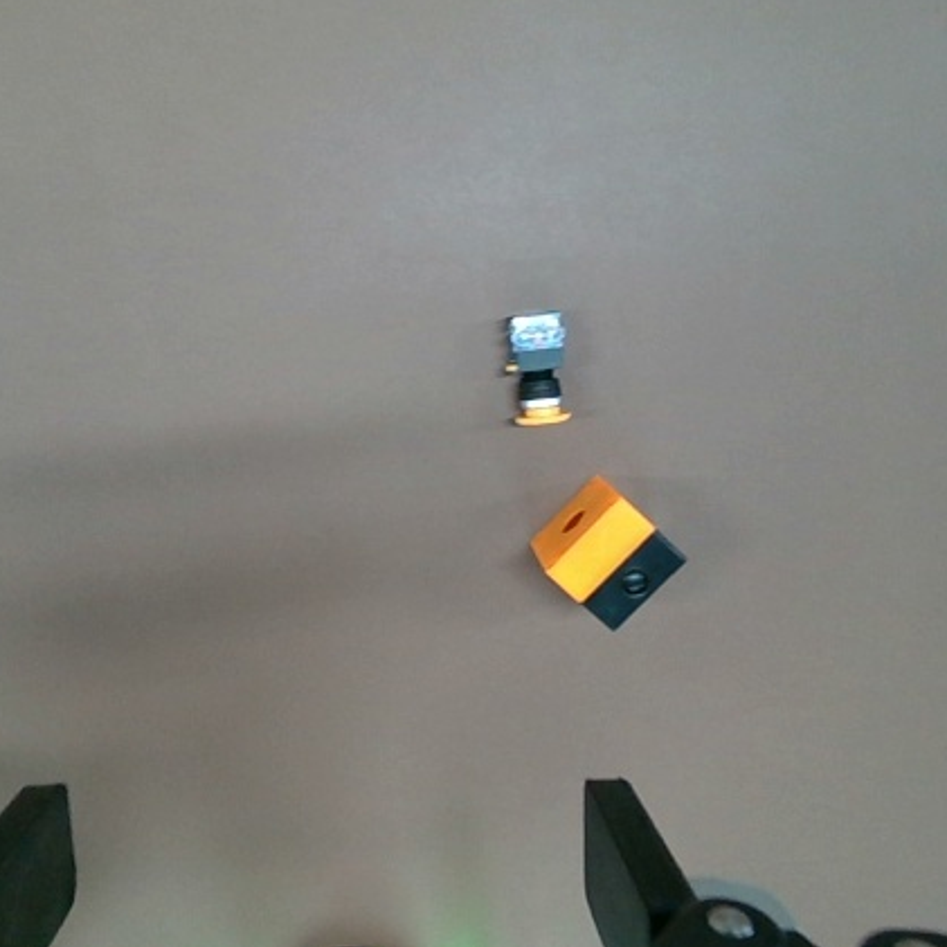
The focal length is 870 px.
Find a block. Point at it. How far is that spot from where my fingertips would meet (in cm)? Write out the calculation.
Where the fingertips would meet: at (328, 797), depth: about 16.4 cm
Block: at (597, 549), depth: about 57.7 cm
Forward = object depth - fingertip depth = 57.7 - 16.4 = 41.3 cm
Right of the fingertips: about 15.1 cm
Down from the fingertips: about -1.4 cm
Straight-line distance = sqrt(forward^2 + right^2 + down^2) = sqrt(41.3^2 + 15.1^2 + (-1.4)^2) = 44.0 cm
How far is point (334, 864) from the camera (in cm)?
71.3
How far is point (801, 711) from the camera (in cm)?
68.0
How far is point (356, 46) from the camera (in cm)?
57.7
